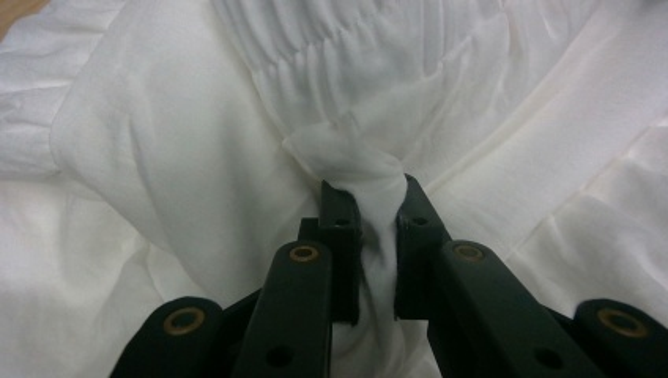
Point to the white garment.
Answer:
(181,158)

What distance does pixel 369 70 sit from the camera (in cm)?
12.8

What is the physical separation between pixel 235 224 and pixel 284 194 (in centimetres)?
2.0

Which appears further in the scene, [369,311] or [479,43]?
[479,43]

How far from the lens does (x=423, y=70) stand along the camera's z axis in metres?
0.131

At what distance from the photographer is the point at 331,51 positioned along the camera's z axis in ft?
0.425

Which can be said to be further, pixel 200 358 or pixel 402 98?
pixel 402 98

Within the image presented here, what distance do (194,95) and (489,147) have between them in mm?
119

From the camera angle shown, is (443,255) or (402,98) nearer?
(443,255)

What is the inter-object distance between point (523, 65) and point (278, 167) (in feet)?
0.355

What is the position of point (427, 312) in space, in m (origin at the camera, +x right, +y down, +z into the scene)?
(0.022, 0.029, 0.079)

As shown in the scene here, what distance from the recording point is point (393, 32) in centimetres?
12.9

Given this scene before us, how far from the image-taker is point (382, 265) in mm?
87

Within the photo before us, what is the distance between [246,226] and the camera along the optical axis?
4.63 inches

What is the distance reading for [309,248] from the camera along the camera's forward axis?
7.5cm

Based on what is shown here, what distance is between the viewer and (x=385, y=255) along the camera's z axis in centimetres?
8.7

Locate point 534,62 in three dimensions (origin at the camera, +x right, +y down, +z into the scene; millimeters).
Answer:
(83, -52, 139)

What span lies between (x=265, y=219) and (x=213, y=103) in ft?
0.168
